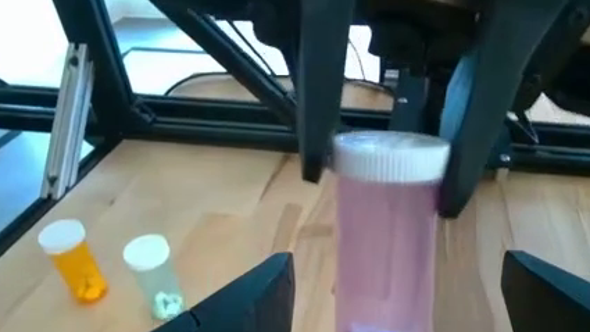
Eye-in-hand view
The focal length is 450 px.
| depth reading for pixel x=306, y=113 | 11.1cm |
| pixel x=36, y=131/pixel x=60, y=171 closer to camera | pixel x=60, y=171 |
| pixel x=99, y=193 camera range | 46.5cm |
